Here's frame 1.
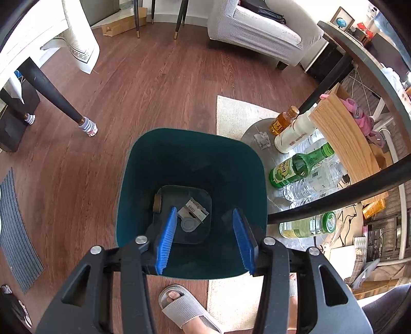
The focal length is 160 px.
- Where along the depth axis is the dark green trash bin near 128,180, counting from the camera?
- 218 millimetres
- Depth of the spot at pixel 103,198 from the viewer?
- 436 millimetres
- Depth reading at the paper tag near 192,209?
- 477 millimetres
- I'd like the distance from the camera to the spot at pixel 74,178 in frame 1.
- 428 millimetres
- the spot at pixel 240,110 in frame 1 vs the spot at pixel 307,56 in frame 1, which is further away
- the spot at pixel 307,56 in frame 1
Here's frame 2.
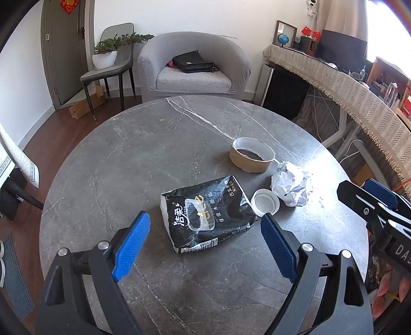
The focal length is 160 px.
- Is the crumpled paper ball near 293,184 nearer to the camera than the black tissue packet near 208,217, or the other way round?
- the black tissue packet
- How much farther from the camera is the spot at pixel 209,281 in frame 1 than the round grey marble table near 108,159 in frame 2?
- 236 millimetres
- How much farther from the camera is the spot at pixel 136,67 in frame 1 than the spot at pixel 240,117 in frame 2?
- 390 millimetres
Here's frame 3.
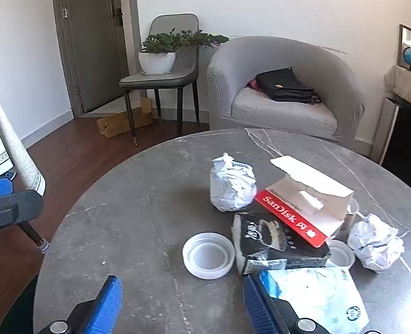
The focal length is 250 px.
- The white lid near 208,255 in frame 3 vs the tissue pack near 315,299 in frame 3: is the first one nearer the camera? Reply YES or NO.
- NO
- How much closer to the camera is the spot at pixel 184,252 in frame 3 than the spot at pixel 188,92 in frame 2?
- 710 millimetres
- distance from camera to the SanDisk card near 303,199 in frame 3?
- 215 millimetres
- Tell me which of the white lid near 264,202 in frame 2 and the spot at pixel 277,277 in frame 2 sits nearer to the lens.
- the spot at pixel 277,277 in frame 2
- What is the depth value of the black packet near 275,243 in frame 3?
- 171 millimetres
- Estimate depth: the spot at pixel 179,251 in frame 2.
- 107 millimetres
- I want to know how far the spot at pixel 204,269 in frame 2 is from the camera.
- 114 millimetres
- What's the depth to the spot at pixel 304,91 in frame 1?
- 943 millimetres
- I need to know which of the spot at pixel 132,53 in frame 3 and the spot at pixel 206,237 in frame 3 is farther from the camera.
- the spot at pixel 132,53 in frame 3
